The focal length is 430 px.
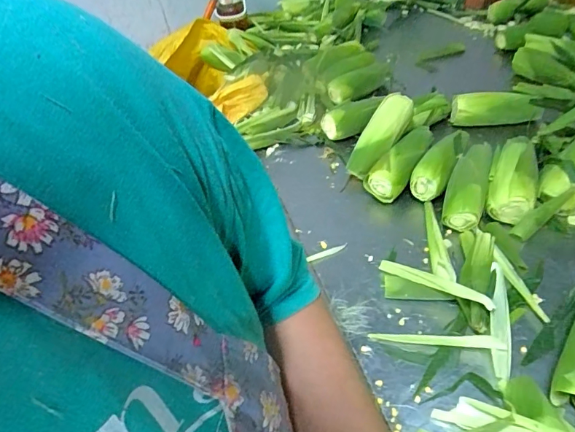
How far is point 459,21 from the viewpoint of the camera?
1412mm

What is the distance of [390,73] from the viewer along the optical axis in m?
1.271

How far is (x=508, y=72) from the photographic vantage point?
1.183 m

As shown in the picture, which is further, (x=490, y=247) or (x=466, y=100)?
(x=466, y=100)

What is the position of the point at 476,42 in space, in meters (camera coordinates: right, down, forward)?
(0.565, -0.514, 1.227)

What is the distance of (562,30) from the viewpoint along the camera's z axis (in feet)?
3.996

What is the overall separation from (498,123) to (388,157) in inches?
11.37

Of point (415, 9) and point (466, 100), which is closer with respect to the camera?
point (466, 100)

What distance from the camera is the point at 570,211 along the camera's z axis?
0.696 m

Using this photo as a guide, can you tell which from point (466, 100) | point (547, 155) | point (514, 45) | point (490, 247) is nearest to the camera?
point (490, 247)

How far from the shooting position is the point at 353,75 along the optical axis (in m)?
1.311

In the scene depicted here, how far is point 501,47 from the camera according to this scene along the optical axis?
1.175m

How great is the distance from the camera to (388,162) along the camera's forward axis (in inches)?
33.75

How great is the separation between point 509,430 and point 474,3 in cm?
153.4

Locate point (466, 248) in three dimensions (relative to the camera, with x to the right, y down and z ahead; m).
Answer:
(0.297, 0.054, 0.683)

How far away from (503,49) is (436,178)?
2.246 ft

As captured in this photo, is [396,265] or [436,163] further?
[436,163]

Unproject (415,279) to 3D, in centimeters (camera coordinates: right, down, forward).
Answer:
(20.0, 9.7, 64.4)

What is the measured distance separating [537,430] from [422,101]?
0.661m

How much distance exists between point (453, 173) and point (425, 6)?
3.666 feet

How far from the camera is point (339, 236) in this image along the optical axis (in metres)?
0.880

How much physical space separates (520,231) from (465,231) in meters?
0.092

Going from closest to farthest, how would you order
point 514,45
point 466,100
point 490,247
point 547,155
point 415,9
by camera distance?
point 490,247, point 547,155, point 466,100, point 514,45, point 415,9
